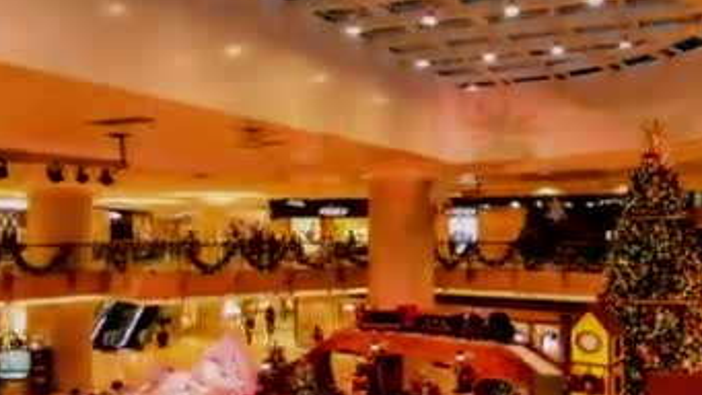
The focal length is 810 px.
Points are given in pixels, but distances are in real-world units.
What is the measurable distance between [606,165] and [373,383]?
7.41m

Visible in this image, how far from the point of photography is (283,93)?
11.3m

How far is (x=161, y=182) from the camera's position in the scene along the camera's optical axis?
22409 millimetres

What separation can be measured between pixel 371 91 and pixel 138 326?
78.8 ft

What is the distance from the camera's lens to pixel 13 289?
19786 millimetres

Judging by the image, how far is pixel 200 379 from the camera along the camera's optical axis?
17.5m

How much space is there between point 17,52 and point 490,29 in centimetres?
672

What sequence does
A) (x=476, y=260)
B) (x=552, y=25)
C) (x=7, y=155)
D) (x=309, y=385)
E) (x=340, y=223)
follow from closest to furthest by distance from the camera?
(x=552, y=25), (x=7, y=155), (x=309, y=385), (x=476, y=260), (x=340, y=223)

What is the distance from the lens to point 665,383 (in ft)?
35.7

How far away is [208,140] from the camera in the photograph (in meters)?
13.1

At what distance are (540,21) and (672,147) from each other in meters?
4.38

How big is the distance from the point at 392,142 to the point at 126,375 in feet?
53.1

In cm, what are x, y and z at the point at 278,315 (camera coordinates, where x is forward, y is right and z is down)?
(3766, -323, 542)

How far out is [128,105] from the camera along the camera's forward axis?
9800 mm

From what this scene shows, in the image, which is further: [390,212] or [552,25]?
[390,212]

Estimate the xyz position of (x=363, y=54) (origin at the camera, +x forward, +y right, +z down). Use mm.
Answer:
(13538, 226, -2337)

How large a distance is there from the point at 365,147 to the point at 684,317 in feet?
19.5

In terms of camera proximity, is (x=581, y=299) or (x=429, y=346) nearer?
(x=429, y=346)

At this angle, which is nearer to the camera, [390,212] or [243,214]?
[390,212]

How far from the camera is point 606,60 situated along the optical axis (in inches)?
566

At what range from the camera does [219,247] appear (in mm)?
22242

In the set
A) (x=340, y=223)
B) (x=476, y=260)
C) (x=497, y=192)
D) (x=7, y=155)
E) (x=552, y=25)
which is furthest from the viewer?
(x=340, y=223)

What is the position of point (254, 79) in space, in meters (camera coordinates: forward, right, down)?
(10.83, -1.22, -1.52)
